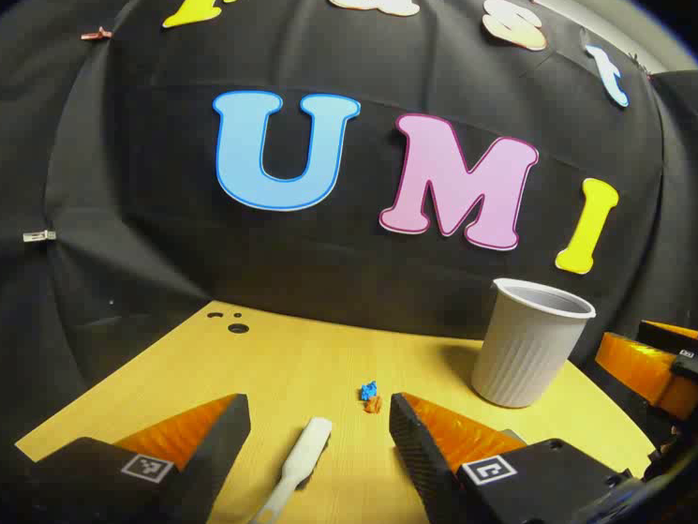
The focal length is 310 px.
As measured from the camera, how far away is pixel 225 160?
1.884 feet

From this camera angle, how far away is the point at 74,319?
1.683ft

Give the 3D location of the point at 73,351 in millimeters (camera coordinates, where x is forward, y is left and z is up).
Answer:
(505, 719, -276)

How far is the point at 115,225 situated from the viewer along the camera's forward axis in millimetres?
596

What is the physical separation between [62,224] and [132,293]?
29.8 centimetres

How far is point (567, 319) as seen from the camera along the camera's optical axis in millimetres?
367

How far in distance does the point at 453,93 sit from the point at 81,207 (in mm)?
903

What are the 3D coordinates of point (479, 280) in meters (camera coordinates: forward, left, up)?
(0.686, -0.320, -0.051)

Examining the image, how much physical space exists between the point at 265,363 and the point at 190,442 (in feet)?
1.633

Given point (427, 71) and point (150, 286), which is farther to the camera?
point (150, 286)

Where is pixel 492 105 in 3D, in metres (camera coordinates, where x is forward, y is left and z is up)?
(0.516, -0.323, 0.381)

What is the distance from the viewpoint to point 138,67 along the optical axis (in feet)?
1.471

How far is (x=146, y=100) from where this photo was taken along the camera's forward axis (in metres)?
0.492

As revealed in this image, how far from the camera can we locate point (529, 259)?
0.655 meters

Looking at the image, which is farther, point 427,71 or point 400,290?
point 400,290

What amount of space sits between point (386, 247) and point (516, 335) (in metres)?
0.350

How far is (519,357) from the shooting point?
428mm

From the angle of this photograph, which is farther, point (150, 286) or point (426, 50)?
point (150, 286)

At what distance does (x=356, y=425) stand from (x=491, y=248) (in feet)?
1.691

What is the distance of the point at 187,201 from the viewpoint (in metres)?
0.614

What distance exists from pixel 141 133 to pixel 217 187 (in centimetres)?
26.9
